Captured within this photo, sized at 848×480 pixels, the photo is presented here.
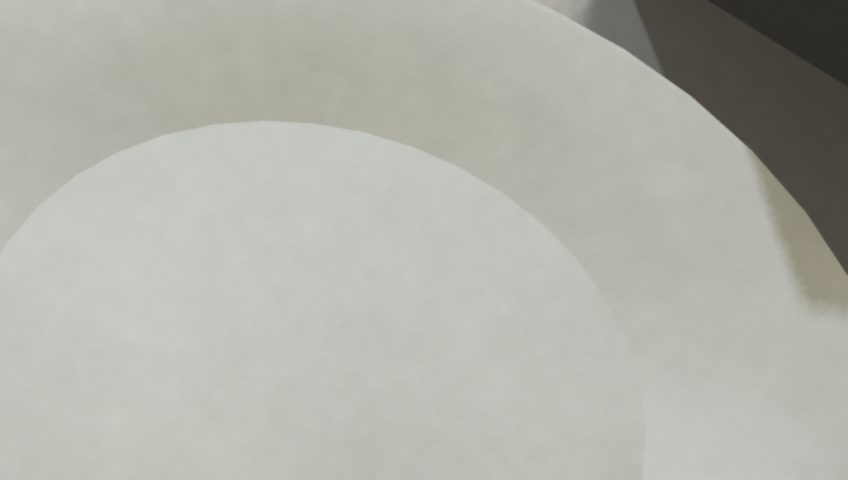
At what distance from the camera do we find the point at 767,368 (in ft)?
1.032

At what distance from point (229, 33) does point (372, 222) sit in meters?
0.064

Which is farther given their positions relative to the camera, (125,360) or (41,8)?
(41,8)

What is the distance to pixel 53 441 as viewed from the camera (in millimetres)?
270

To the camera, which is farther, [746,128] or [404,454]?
[746,128]

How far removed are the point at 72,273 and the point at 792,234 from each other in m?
0.170

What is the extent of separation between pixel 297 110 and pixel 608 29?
0.110 metres

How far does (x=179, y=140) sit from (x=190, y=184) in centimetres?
1.4

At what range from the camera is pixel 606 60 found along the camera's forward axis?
0.365 meters

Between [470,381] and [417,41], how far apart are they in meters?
0.102

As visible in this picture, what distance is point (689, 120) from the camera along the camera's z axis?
35.7 cm

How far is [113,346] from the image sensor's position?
288 mm

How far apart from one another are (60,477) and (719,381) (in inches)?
5.73

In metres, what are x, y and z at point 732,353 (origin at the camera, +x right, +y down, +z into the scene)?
(0.071, 0.026, 0.318)

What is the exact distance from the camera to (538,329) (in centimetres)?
31.8

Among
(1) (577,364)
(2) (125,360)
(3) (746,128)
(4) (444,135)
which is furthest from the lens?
(3) (746,128)

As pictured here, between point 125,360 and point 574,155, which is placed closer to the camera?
point 125,360

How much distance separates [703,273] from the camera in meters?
0.332

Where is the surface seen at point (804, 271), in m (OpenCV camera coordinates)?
(0.091, 0.008, 0.330)

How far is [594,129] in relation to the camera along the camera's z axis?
355 millimetres

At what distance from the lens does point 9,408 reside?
0.893ft

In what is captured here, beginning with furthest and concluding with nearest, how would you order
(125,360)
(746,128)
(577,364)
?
(746,128), (577,364), (125,360)

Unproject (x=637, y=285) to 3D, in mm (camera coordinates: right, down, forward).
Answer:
(51, 11, 332)
